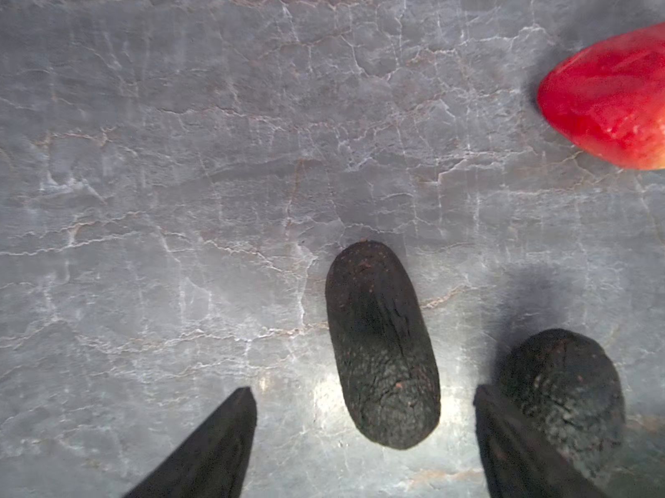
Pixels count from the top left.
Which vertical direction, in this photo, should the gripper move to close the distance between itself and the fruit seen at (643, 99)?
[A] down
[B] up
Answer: B
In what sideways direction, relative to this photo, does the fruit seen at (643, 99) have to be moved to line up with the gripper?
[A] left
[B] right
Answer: A
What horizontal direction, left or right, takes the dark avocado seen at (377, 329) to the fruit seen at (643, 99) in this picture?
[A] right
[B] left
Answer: A
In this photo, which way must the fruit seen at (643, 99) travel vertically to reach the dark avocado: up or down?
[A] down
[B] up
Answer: A
